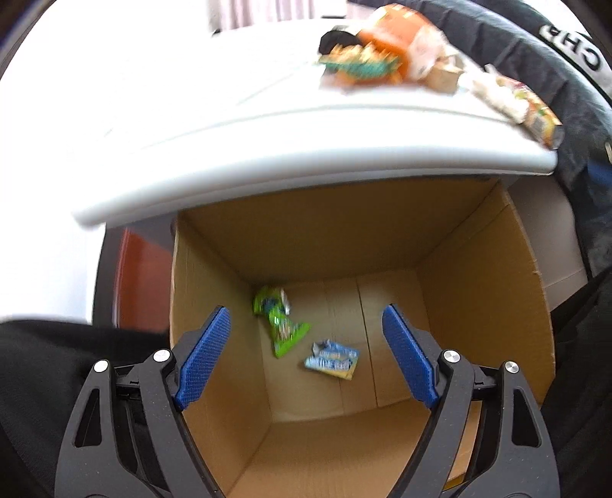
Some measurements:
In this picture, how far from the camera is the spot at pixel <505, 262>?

Close to 21.2cm.

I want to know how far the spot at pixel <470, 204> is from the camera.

Close to 25.0cm.

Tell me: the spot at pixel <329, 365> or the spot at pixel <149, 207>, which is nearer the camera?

Closer: the spot at pixel <149, 207>

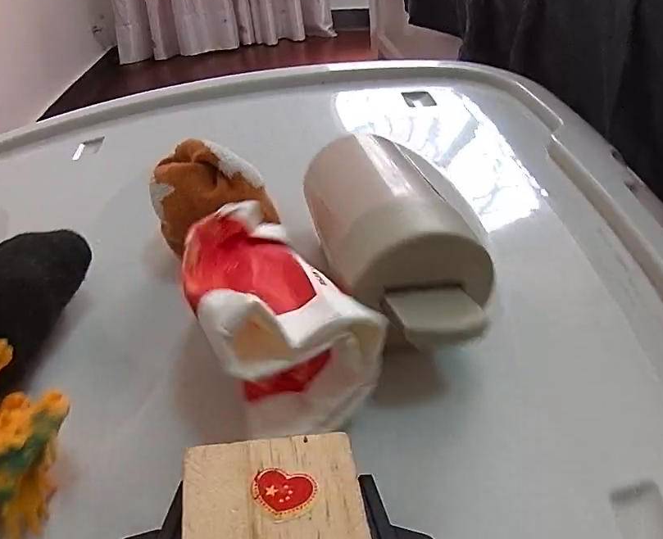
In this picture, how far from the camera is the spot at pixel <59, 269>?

Close to 16.8cm.

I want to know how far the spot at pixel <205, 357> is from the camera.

Close to 16.6cm.

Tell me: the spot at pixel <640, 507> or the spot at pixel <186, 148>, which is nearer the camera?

Closer: the spot at pixel <640, 507>

